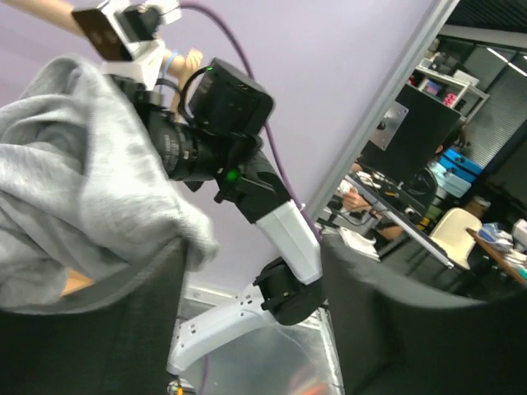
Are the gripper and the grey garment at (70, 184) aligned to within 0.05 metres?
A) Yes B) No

B

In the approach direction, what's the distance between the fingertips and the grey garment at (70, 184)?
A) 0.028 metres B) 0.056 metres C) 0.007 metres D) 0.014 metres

B

